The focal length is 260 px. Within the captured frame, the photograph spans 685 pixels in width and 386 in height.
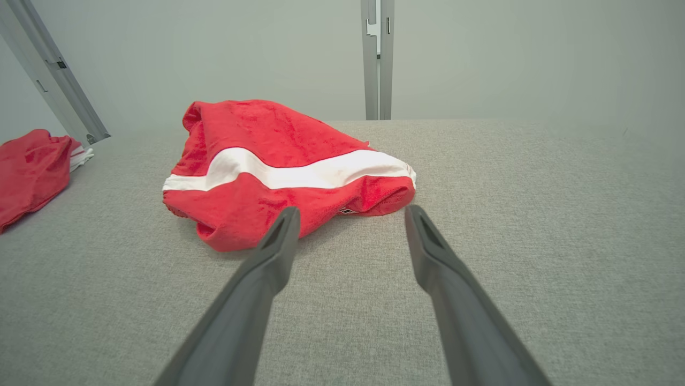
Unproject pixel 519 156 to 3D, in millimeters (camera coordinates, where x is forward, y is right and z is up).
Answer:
(336, 227, 45)

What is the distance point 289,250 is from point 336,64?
72.9 centimetres

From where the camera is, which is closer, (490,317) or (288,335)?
(490,317)

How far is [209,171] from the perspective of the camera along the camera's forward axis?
0.846ft

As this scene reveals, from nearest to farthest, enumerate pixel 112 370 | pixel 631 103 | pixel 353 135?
1. pixel 112 370
2. pixel 353 135
3. pixel 631 103

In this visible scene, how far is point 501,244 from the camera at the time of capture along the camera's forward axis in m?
0.230

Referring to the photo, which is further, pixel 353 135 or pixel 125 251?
pixel 353 135

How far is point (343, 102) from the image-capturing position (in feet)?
2.567

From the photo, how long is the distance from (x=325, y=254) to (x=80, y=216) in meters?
0.322

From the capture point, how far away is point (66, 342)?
20.6 cm

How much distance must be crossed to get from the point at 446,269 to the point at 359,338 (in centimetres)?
13.6

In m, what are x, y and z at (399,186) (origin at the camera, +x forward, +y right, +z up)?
(0.255, 0.055, 0.005)

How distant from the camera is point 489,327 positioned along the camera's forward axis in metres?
0.061

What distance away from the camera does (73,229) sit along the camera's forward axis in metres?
0.301

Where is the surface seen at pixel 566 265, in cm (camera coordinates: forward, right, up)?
(21.0, 18.3, -5.9)

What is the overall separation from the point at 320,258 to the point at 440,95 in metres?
0.659

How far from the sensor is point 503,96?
2.311 ft

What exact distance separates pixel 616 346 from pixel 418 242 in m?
0.191

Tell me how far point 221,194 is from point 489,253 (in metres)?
0.241

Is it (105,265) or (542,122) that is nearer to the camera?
(105,265)

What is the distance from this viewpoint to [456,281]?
73 mm

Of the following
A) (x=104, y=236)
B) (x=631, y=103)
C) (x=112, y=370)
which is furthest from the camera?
(x=631, y=103)

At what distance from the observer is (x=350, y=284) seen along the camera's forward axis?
0.213 metres
